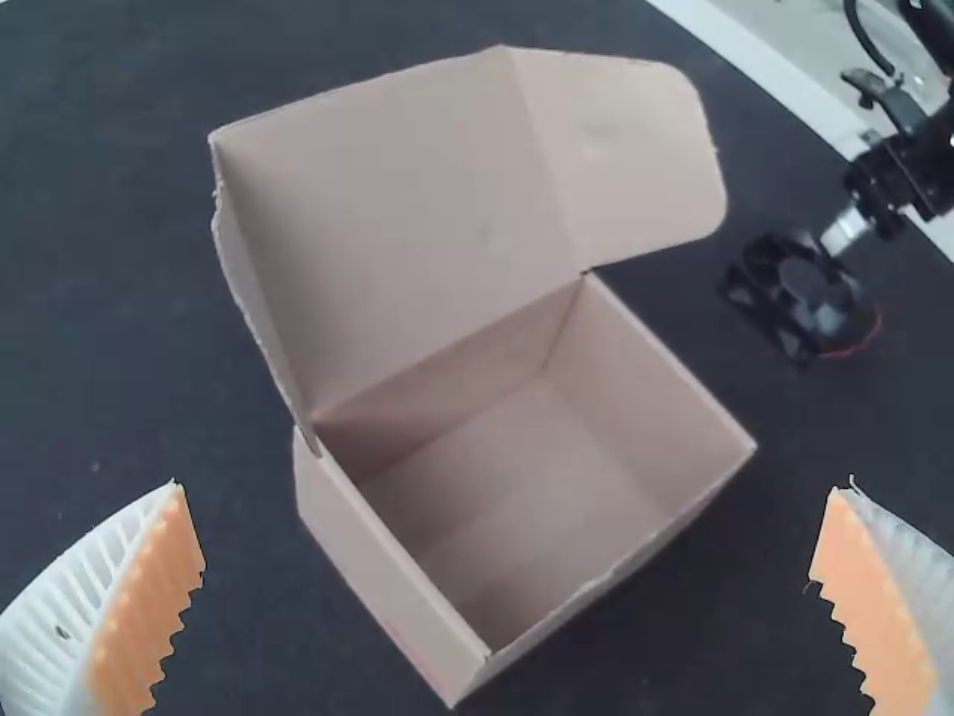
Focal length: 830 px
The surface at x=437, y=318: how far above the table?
Roughly 100 mm.

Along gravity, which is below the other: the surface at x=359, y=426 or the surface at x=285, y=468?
The surface at x=285, y=468.

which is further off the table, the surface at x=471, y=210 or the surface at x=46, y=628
The surface at x=46, y=628.

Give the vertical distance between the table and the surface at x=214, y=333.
Roughly 0 mm.

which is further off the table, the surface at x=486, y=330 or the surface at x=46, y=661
The surface at x=46, y=661.

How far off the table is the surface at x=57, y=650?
Roughly 284 mm.

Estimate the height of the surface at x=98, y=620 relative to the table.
Roughly 281 mm.

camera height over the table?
Roughly 382 mm.

